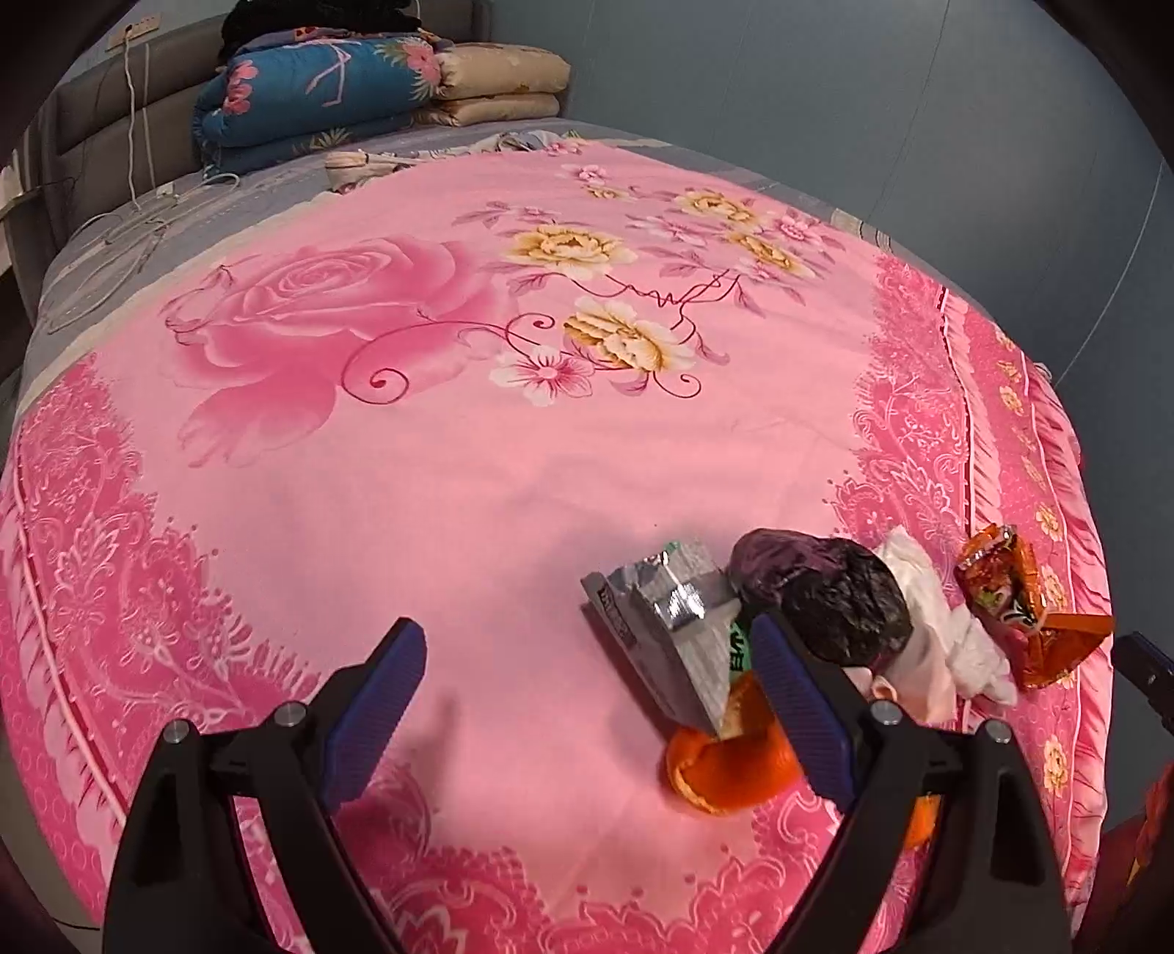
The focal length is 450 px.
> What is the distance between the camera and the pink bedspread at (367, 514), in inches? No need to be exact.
7 inches
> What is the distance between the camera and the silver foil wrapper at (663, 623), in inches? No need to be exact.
5 inches
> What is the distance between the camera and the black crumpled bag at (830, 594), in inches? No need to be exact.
6 inches
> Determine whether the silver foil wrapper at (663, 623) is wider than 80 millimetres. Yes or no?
no
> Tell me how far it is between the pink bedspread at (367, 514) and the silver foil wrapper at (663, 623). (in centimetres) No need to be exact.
14 centimetres
